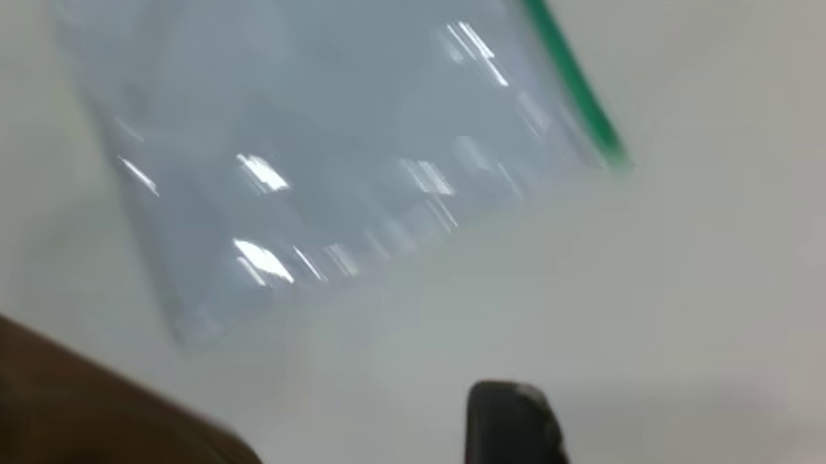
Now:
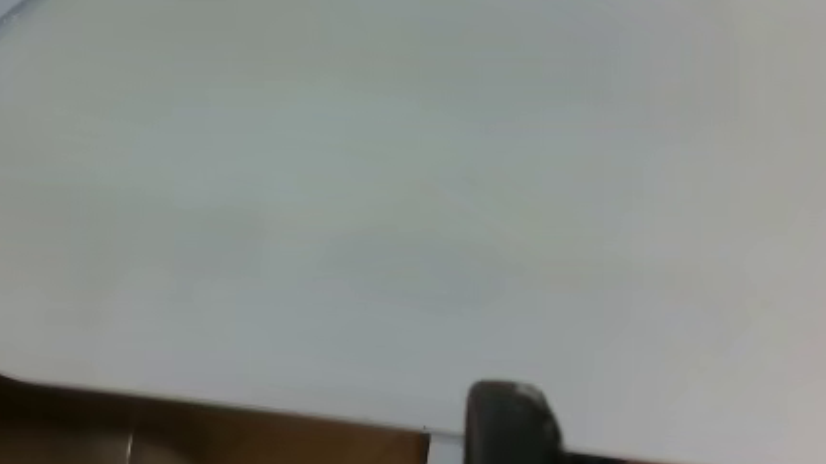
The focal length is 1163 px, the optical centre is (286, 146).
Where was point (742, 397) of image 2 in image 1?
out of view
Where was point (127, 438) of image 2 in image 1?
hidden
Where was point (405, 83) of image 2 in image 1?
[704, 419]
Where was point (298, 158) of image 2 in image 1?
[591, 450]
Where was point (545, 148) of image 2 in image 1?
out of view
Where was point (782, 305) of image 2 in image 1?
out of view
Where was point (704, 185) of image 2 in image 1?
out of view
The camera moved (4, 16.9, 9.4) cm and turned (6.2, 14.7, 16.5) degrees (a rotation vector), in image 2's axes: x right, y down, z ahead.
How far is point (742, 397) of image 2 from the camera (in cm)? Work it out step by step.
In image 1: out of view, so can't triangulate
Estimated depth ≈ 43.3 cm
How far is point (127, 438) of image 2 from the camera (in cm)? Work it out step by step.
In image 1: hidden, so can't triangulate
Estimated depth ≈ 100.8 cm
